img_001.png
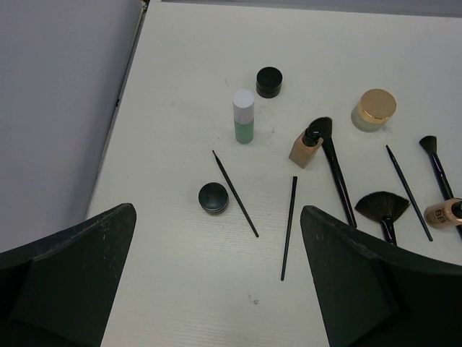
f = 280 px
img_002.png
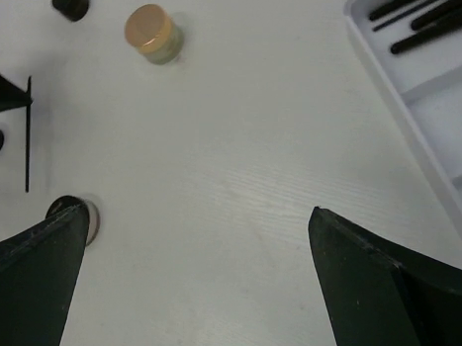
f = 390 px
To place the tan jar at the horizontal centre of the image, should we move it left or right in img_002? Right.
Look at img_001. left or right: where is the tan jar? Right.
